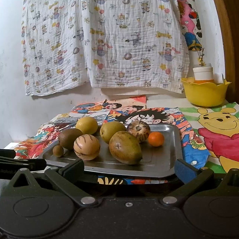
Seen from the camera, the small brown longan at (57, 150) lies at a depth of 28.9 cm.
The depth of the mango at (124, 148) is 22.3 cm.
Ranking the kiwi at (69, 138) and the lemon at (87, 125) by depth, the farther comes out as the lemon.
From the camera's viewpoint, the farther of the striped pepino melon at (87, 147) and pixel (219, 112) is pixel (219, 112).
